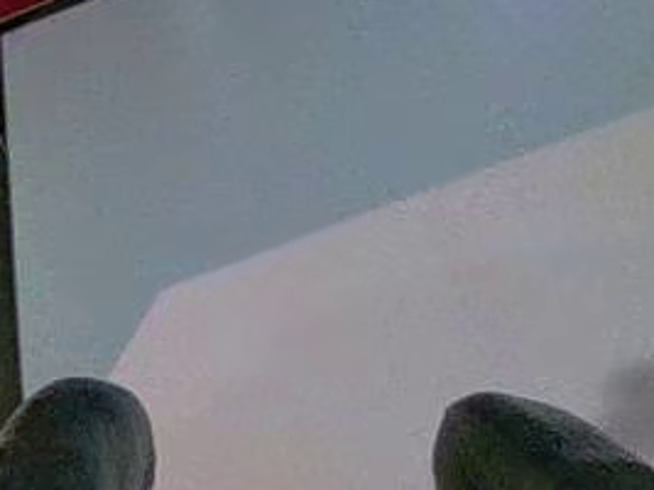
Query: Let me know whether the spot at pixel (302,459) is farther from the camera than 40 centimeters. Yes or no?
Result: No
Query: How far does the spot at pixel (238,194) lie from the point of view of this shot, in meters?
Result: About 0.388 meters
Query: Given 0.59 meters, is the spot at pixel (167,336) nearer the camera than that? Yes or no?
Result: Yes
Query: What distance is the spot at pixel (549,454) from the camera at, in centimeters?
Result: About 8.1 centimeters
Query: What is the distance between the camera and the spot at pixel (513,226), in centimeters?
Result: About 32.2 centimeters
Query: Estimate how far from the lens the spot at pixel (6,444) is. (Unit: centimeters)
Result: About 7.9 centimeters
